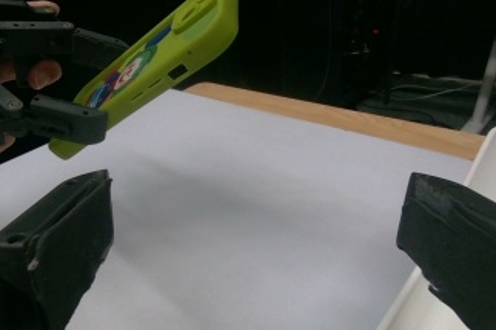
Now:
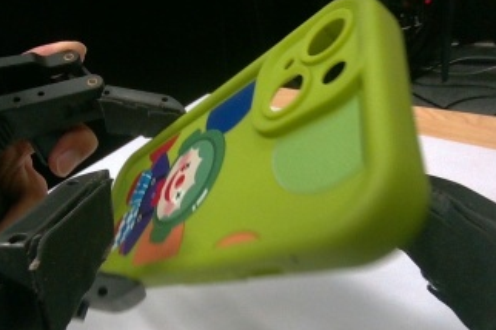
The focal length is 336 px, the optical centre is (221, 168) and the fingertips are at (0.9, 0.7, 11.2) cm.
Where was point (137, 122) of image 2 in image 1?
[96, 53]
